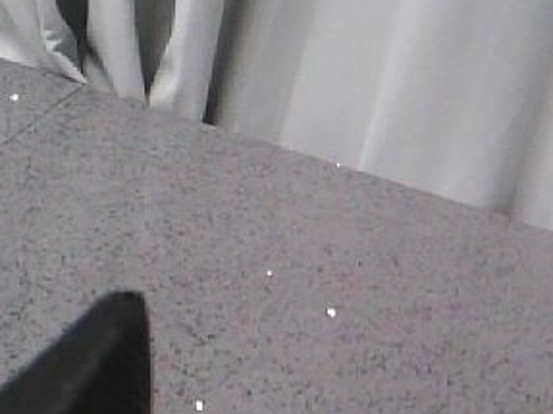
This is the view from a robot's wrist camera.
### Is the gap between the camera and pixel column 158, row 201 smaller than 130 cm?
yes

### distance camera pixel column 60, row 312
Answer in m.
The z-distance from the camera to pixel column 60, row 312 is 0.459 m.

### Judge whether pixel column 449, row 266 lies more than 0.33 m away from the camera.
yes

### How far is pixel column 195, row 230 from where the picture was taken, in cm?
Looking through the camera, pixel column 195, row 230 is about 54.0 cm away.

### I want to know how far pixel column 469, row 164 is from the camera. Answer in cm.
The distance between the lens and pixel column 469, row 164 is 62.6 cm.

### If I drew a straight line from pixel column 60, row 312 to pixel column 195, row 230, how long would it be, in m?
The 3D distance between pixel column 60, row 312 and pixel column 195, row 230 comes to 0.103 m.

